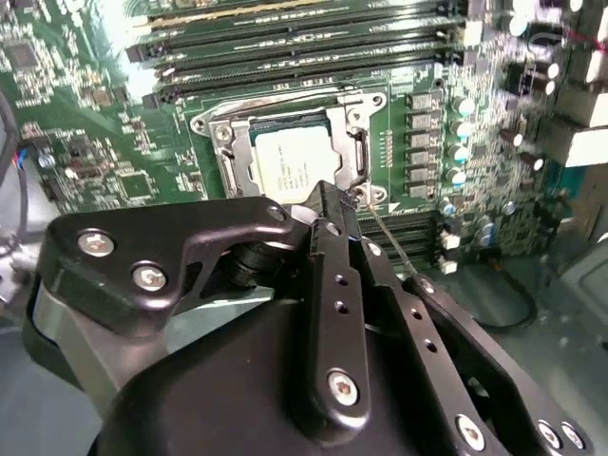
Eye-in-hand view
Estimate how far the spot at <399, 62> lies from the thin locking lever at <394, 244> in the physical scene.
10.9 centimeters
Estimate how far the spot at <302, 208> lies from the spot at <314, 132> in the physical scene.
7.4 centimeters
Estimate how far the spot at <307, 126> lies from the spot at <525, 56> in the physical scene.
11.5 centimeters
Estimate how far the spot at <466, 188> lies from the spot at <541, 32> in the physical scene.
8.7 centimeters
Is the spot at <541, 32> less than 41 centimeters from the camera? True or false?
True
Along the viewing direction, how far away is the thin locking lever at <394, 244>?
24.0 centimeters
